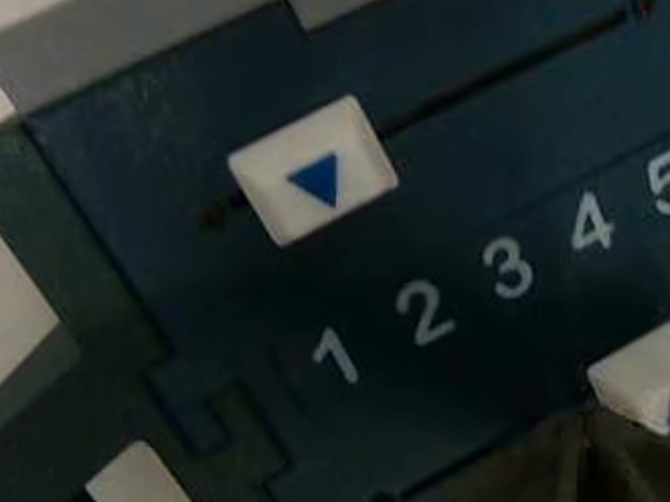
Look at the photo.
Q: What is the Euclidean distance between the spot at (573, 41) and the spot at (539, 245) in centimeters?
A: 3.2
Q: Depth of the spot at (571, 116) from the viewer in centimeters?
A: 13.0
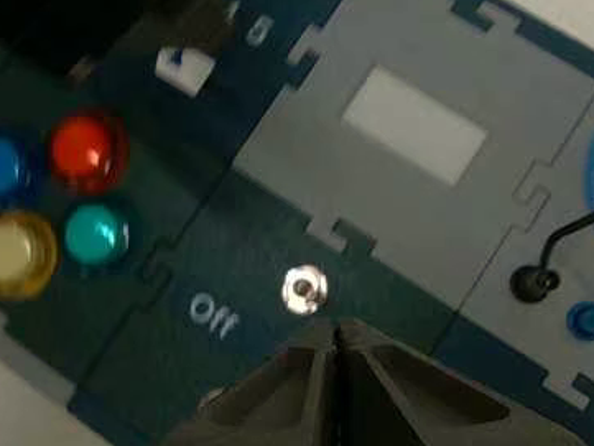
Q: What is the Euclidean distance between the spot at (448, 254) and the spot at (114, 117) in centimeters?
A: 13.6
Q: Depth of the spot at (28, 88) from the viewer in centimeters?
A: 27.5
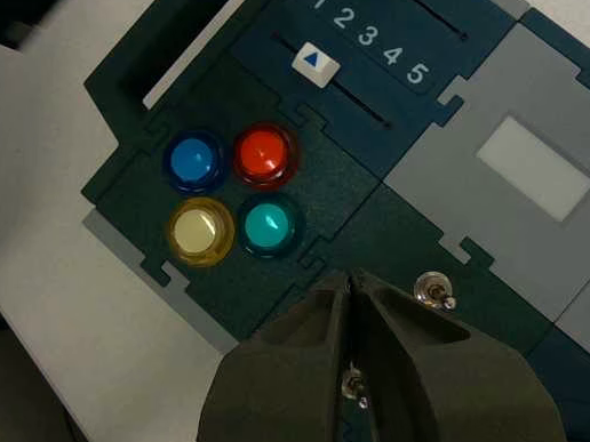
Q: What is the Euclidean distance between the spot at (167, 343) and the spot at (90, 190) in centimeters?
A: 12.3
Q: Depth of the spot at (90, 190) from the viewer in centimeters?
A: 24.2
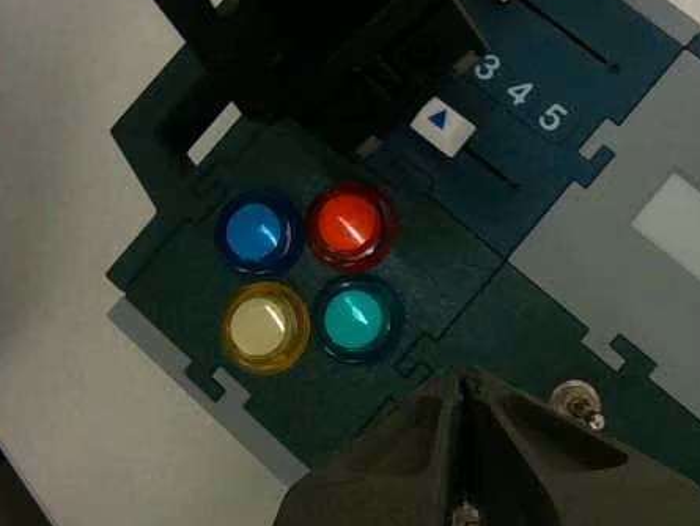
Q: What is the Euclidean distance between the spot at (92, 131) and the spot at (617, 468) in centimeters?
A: 33.5
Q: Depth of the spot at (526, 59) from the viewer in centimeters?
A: 23.5
